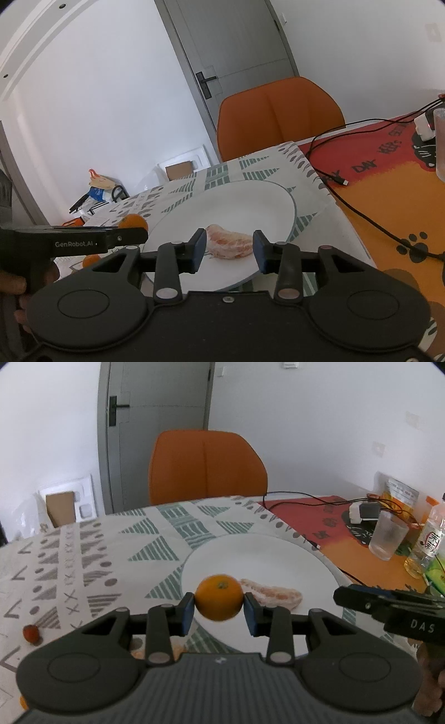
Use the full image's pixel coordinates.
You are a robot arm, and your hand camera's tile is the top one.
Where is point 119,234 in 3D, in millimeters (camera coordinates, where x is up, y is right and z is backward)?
(-45, -98, -165)

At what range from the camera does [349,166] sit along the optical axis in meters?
0.323

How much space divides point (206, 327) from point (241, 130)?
71.2cm

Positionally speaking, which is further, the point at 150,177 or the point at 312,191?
the point at 150,177

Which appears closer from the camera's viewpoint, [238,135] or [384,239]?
[384,239]

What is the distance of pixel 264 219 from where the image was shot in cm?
26.0

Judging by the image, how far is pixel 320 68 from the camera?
1069 mm

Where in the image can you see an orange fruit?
[90,260]

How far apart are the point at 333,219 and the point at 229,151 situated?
52.5cm

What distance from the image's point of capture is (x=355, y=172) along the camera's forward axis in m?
0.301

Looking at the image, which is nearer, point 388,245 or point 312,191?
point 388,245

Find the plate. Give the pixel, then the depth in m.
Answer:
(236,200), 0.311 m

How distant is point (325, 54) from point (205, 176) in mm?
1026

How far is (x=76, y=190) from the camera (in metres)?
1.898

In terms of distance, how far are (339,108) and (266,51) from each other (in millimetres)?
1089

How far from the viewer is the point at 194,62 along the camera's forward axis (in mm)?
1421

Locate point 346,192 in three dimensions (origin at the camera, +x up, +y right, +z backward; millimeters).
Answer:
(-12, 171, -267)

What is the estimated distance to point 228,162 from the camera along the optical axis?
1.750 ft

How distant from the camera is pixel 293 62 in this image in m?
1.401
